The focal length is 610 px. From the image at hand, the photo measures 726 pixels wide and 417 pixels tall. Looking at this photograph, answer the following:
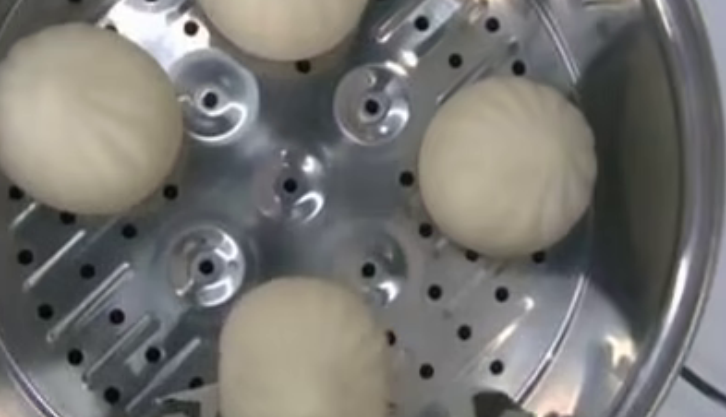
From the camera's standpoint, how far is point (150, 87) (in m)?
0.242

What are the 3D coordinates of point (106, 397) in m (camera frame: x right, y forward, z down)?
(-0.112, 0.251, 0.083)

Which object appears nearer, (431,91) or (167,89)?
(167,89)

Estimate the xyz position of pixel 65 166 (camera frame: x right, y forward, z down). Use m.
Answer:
(-0.115, 0.227, -0.016)

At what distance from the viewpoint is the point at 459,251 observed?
28.0 cm

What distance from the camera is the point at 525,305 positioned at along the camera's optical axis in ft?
0.913

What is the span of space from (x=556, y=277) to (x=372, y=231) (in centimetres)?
8.5

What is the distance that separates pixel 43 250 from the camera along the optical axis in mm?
252

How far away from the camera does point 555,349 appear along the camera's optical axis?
0.277 meters

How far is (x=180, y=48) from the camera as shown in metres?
0.269

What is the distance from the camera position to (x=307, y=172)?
0.273 metres

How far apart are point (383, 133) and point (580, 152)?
0.083 m

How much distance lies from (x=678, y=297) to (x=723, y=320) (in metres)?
0.277

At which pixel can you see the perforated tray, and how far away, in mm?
(287, 187), 271 mm

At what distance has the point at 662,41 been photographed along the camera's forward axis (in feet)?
0.780

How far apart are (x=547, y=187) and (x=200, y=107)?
149 millimetres

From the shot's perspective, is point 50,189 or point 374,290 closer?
point 50,189

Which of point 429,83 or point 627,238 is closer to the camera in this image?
point 627,238
